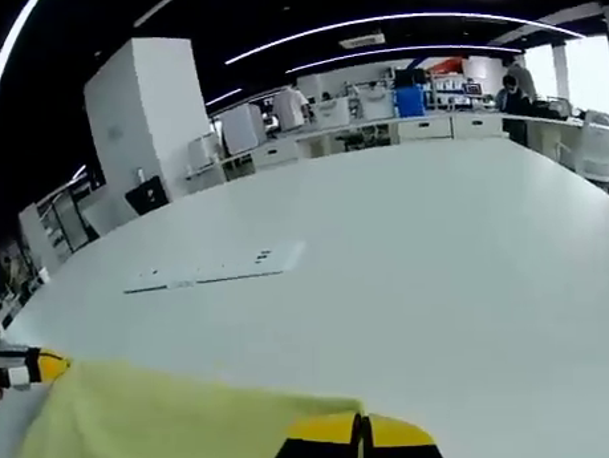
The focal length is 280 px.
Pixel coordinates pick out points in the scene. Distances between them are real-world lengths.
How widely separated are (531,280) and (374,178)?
356 mm

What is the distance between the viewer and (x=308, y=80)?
5.998 metres

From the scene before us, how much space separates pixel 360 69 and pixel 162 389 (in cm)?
679.7

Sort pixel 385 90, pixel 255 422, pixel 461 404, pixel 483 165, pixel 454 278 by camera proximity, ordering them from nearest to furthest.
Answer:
1. pixel 461 404
2. pixel 255 422
3. pixel 454 278
4. pixel 483 165
5. pixel 385 90

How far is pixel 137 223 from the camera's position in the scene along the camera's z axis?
3.248 ft

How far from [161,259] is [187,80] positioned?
10.283ft

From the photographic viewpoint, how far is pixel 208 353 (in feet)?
0.629

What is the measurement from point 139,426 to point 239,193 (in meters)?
0.620

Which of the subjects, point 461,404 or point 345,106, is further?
point 345,106

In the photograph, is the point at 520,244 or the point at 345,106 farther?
the point at 345,106

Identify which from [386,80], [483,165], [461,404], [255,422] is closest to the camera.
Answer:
[461,404]

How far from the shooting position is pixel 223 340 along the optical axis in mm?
202

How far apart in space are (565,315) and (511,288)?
1.86 inches

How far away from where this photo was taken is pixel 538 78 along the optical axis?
3.140 m

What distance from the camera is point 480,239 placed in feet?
0.730

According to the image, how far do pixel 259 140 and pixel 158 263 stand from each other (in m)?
2.021

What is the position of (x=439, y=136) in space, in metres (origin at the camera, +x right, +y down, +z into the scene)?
(0.919, -0.706, 1.760)

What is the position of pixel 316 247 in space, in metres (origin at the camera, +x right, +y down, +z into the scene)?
(0.013, 0.020, 0.298)

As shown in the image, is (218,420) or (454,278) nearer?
(218,420)

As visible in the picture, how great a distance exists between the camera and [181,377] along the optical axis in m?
0.173

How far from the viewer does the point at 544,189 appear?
29.3 cm

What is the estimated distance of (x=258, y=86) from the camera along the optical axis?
19.212 ft

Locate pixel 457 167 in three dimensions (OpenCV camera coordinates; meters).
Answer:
(0.270, -0.123, 0.449)
